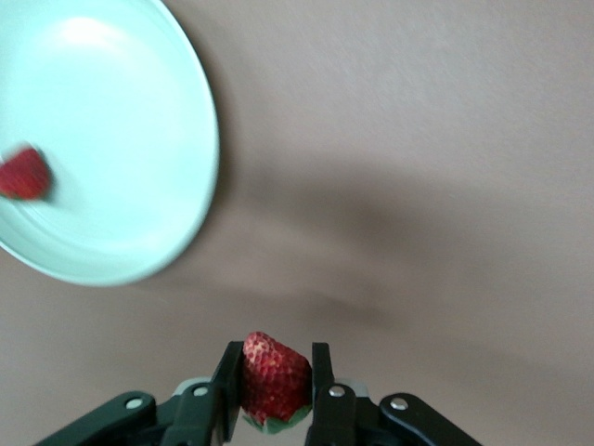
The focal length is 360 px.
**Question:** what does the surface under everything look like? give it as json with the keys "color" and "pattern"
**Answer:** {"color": "greyish beige", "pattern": "plain"}

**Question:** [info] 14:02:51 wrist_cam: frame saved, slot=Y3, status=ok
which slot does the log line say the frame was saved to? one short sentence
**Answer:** the frame was saved to slot Y3.

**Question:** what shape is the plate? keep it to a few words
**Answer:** round, like a circle

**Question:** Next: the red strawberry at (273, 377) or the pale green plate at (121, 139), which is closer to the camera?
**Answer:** The red strawberry.

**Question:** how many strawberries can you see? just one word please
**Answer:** two

